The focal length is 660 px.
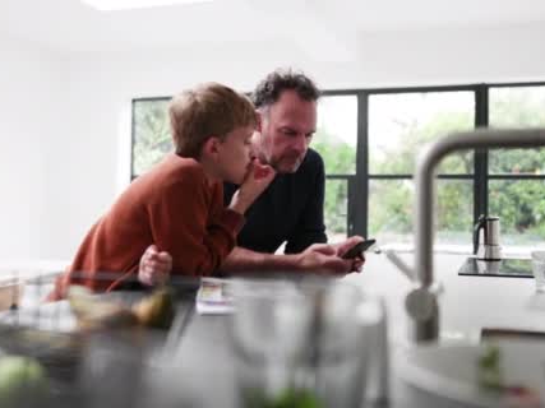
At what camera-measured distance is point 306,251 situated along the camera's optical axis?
6.66ft

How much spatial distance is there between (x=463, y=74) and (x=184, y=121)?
3.73 meters

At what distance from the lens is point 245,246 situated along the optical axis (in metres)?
2.49

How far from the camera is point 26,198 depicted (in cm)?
577

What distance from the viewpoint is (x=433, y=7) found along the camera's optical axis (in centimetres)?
444

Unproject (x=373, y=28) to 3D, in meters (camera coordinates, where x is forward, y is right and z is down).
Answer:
(5.04, 0.77, -1.33)

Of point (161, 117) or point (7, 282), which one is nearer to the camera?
point (7, 282)

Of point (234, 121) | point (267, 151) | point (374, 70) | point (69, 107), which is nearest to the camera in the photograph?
point (234, 121)

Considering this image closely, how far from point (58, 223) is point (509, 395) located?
5.95 metres

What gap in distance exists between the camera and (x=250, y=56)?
5493 millimetres

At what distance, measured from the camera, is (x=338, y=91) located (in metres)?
5.42

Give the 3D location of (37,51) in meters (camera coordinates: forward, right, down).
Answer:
(5.78, -2.08, -1.35)

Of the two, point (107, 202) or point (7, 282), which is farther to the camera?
point (107, 202)

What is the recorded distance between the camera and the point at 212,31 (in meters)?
5.17

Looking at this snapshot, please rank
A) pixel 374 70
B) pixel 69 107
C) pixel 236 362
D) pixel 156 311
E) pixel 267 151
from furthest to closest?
1. pixel 69 107
2. pixel 374 70
3. pixel 267 151
4. pixel 156 311
5. pixel 236 362

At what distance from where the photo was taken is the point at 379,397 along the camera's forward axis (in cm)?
66

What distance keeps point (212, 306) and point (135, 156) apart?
517 centimetres

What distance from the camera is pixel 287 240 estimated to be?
2657 mm

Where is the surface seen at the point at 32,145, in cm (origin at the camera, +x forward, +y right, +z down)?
(582, -214, -52)

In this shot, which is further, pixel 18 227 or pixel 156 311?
pixel 18 227

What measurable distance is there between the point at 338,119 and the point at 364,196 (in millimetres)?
683

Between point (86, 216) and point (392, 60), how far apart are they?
305cm

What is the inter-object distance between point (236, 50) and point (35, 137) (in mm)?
1975
